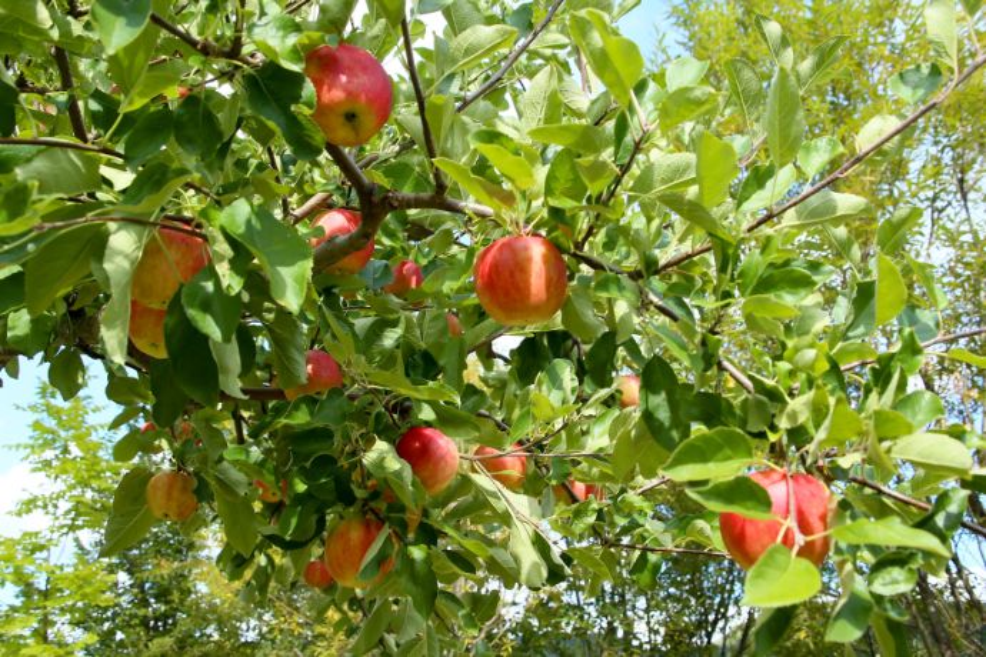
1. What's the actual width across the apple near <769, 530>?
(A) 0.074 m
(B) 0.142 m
A
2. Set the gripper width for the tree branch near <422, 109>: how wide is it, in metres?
0.007 m
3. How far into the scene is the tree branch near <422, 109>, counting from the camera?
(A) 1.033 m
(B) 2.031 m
A
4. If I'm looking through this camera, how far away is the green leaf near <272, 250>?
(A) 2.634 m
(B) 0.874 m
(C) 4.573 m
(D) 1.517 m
B
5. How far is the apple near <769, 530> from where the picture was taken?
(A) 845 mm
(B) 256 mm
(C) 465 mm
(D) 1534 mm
A
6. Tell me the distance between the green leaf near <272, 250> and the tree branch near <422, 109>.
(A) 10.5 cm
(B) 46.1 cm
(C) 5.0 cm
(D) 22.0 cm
D
